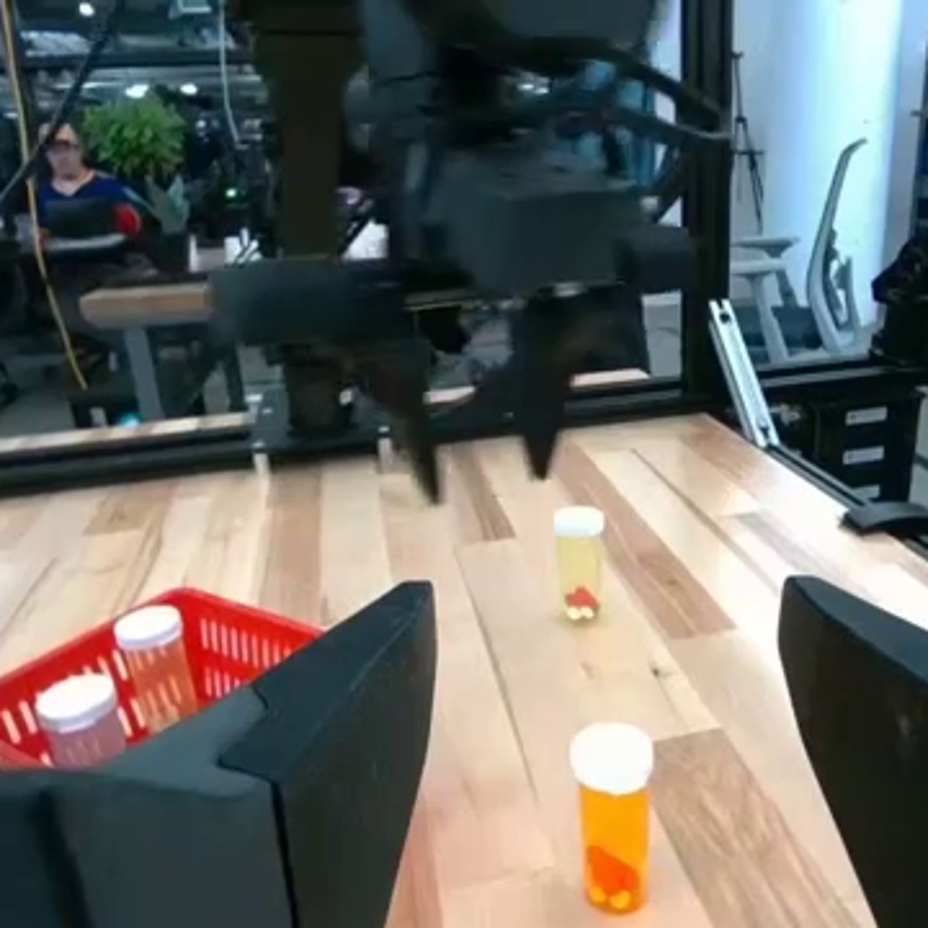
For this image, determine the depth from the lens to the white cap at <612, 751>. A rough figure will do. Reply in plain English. The distance from the camera to the white cap at <612, 751> is 27 centimeters.
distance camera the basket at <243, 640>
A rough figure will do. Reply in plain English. The basket at <243, 640> is at a depth of 38 centimeters.
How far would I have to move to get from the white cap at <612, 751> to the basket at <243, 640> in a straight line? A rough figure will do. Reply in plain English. As the crow flies, the white cap at <612, 751> to the basket at <243, 640> is 20 centimeters.
